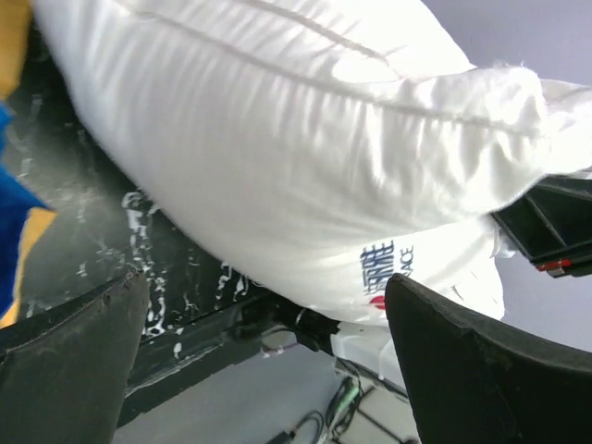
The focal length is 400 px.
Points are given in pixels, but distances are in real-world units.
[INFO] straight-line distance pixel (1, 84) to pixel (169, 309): 34.7 cm
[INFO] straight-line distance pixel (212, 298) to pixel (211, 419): 25.0 cm
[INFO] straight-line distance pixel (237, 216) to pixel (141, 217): 28.6 cm
